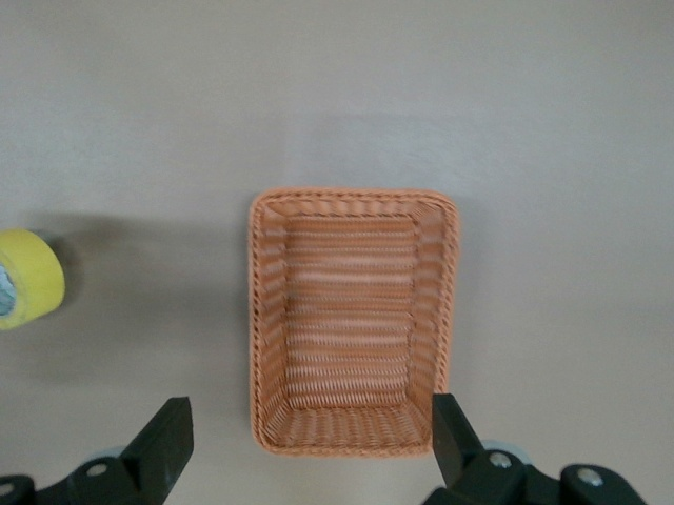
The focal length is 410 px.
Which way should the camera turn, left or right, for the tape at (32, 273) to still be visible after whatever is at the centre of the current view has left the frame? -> left
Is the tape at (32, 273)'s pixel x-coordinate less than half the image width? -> yes
